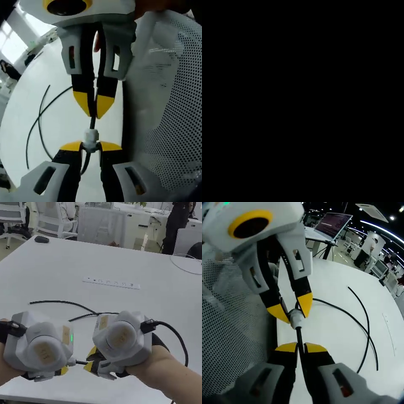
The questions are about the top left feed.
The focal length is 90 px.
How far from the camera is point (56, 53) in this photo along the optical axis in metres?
0.59

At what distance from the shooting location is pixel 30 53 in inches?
71.52

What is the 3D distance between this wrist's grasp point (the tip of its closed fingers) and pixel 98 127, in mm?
113

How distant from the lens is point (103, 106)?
0.11 metres

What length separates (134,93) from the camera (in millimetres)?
247

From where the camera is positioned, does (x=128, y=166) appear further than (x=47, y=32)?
No

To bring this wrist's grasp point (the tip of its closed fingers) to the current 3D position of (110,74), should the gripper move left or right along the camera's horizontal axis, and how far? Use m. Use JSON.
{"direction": "right", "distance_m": 0.021}

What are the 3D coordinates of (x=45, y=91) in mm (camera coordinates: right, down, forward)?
(-267, -46, 372)

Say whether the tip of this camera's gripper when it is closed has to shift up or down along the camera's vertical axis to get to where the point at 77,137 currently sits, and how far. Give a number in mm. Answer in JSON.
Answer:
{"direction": "down", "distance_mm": 44}

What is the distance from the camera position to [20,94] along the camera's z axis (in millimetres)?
506

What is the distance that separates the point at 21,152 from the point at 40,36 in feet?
9.62

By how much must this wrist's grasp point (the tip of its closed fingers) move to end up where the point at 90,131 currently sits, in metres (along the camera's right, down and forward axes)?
(-0.003, -0.020, -0.004)

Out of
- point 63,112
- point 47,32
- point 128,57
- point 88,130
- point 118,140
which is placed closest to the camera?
point 128,57

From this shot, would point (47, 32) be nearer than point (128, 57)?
No

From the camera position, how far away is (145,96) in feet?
0.76

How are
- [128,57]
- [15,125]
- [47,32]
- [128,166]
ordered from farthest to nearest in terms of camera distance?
1. [47,32]
2. [15,125]
3. [128,57]
4. [128,166]

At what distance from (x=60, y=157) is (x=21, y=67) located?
350.4cm

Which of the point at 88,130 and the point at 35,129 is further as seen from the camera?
the point at 35,129

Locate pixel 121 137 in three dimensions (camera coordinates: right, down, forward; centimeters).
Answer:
(5.0, 8.7, 20.0)

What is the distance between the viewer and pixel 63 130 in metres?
0.25

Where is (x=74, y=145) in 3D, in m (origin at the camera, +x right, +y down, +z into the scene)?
(-0.029, 0.052, 0.091)

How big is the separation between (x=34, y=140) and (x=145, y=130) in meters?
0.39

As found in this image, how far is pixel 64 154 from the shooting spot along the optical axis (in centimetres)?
6.9

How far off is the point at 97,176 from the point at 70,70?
235 mm

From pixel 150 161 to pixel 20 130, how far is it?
566mm

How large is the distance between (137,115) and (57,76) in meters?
0.40

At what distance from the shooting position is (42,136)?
0.854ft
